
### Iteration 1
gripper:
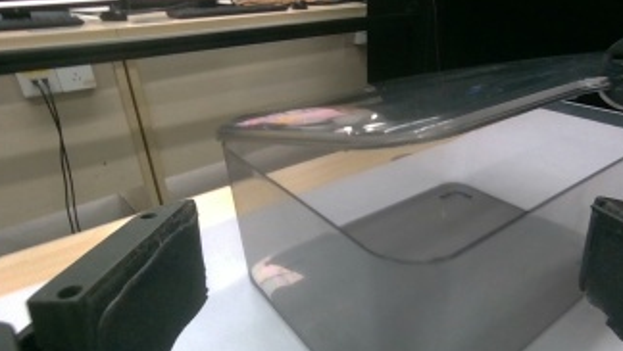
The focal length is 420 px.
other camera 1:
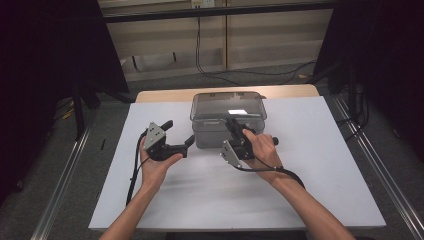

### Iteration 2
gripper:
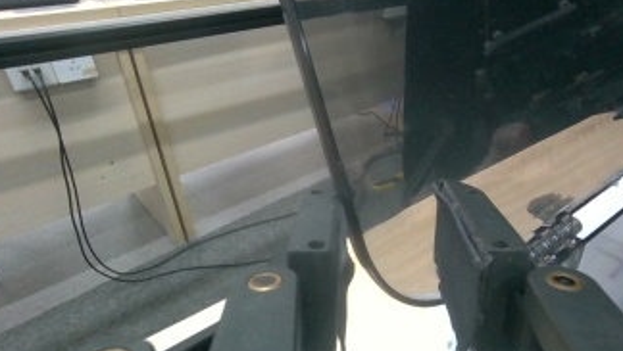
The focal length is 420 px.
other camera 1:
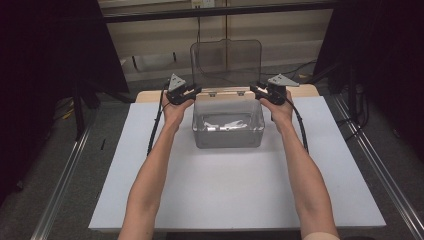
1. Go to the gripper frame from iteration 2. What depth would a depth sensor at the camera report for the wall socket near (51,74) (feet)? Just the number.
3.3
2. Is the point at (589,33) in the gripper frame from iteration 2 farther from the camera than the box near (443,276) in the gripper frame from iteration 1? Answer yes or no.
yes
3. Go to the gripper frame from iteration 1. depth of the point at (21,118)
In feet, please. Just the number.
3.9
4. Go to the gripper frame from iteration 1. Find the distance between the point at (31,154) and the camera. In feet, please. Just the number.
4.0
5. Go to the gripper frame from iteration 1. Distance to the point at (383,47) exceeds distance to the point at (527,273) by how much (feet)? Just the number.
4.0
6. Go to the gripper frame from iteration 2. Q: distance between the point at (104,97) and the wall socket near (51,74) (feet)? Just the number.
0.4
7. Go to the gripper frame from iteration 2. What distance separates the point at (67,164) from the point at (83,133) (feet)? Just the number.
0.3
